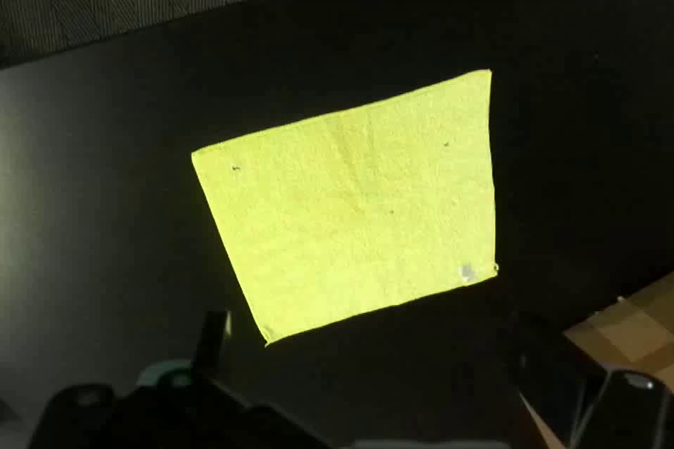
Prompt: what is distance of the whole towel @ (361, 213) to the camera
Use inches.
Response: Estimated at 25.1 in.

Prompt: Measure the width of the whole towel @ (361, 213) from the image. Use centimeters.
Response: The whole towel @ (361, 213): about 33.7 cm.

